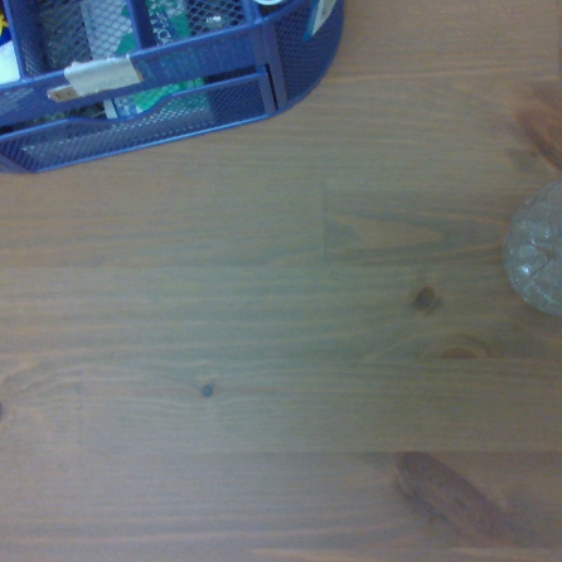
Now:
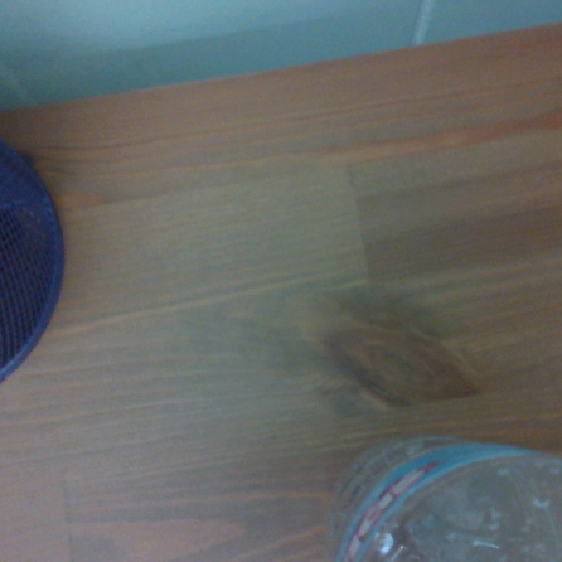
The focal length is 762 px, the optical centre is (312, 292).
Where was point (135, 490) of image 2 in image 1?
[372, 198]
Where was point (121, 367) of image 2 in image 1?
[372, 112]
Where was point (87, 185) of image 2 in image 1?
out of view
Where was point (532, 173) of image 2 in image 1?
out of view
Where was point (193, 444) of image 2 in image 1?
[415, 173]
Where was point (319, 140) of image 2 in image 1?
out of view
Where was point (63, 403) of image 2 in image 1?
[330, 130]
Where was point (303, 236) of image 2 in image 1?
[515, 37]
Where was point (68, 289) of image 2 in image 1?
[341, 49]
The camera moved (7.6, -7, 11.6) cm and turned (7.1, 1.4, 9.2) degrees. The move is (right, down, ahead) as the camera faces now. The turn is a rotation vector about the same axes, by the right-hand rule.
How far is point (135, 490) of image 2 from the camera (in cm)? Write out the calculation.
Same point in image 1: (372, 198)
Lens distortion: small
With the camera's turn undone = (372, 198) rotated by (-7.1, -1.4, -9.2) degrees = (345, 286)
Disparity in x = 345 - 135 = 210 px
Pixels from centre = 345 - 312 = 33 px
Depth = (focal length × move right - pixels from centre × move ahead) / disparity = (762 × 7.6 - 33 × 11.6) / 210 = (5791.2 - 382.8) / 210 = 5408.4 / 210 = 25.8 cm
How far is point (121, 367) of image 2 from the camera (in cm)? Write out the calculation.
Same point in image 1: (372, 112)
Lens distortion: small
With the camera's turn undone = (372, 112) rotated by (-7.1, -1.4, -9.2) degrees = (331, 204)
Disparity in x = 331 - 121 = 210 px
Pixels from centre = 331 - 312 = 19 px
Depth = (focal length × move right - pixels from centre × move ahead) / disparity = (762 × 7.6 - 19 × 11.6) / 210 = (5791.2 - 220.4) / 210 = 5570.8 / 210 = 26.5 cm
